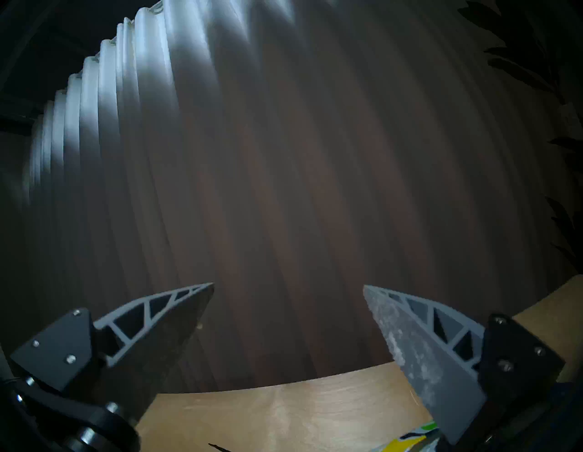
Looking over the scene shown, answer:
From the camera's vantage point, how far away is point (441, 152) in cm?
71.5

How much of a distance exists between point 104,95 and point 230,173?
1.12 m

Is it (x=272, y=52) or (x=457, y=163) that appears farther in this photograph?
(x=272, y=52)

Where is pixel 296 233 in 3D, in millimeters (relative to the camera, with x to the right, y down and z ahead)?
(32, 35, 839)

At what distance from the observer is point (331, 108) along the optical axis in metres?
0.81

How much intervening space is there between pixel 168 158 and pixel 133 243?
1.493 feet

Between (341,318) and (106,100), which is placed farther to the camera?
(106,100)

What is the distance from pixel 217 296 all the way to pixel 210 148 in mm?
646

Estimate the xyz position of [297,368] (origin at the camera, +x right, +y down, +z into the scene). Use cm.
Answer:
(3.8, 57.4, 83.5)

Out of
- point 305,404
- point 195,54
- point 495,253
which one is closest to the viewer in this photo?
point 305,404

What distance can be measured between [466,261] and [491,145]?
0.43 metres

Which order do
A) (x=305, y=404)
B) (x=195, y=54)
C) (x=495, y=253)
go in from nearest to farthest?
(x=305, y=404)
(x=495, y=253)
(x=195, y=54)

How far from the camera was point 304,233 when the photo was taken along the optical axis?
0.83 metres

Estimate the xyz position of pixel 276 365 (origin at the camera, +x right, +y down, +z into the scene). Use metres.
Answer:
(-0.046, 0.571, 0.855)

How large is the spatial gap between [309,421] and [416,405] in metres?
0.13

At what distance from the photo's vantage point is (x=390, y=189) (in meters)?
0.75

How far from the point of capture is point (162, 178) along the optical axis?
102.0 centimetres

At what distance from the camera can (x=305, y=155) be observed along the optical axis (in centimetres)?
82.7

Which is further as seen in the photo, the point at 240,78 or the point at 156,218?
the point at 156,218

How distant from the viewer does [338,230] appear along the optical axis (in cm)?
79.4

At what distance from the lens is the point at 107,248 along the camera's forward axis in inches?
42.39

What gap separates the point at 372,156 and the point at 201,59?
97.3 cm

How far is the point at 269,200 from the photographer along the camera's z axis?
2.840 feet
